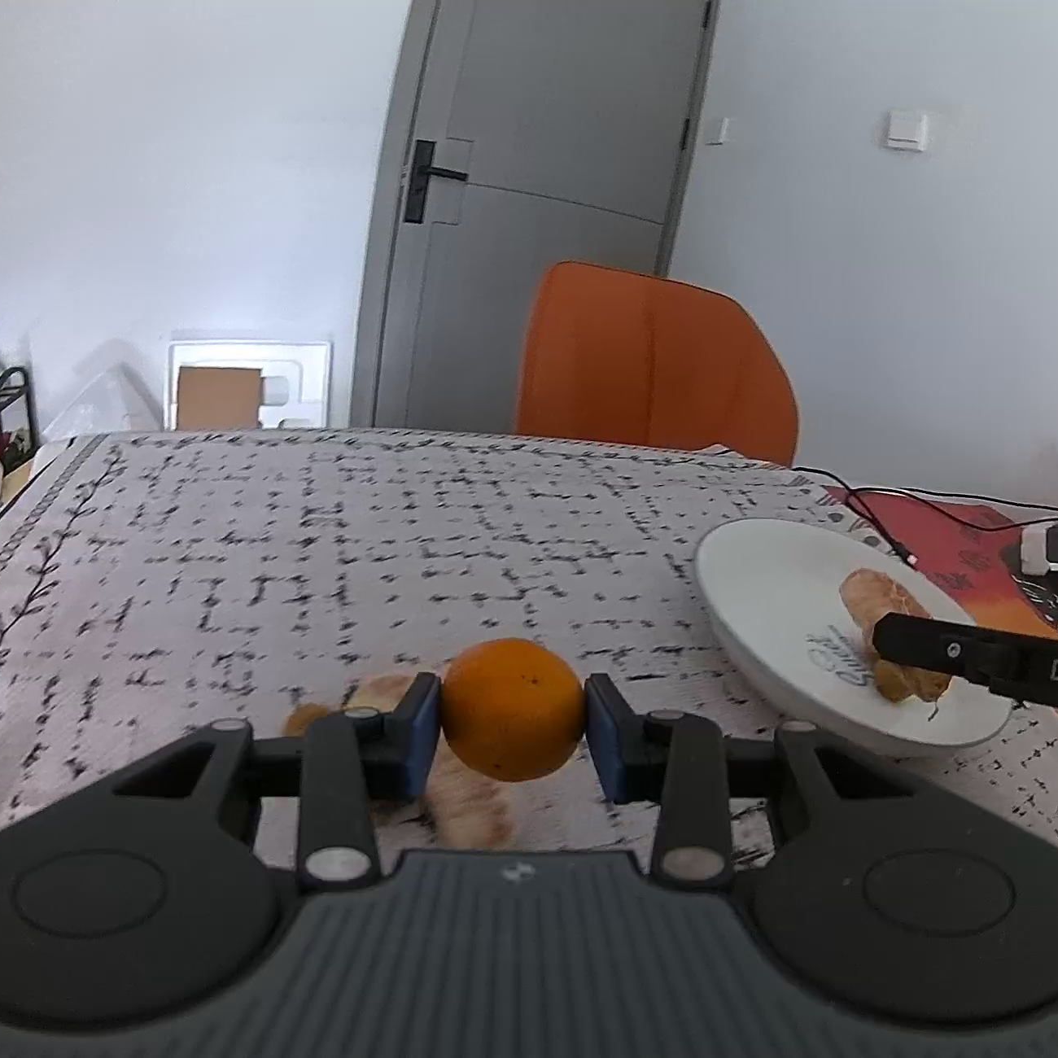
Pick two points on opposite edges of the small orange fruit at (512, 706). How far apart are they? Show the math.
True size ≈ 3.4 cm
Endpoints: (512, 638), (512, 780)
Size in pixels = 780 - 638 = 142 px
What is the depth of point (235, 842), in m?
0.059
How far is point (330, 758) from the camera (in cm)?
8.3
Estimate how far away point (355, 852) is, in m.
0.062
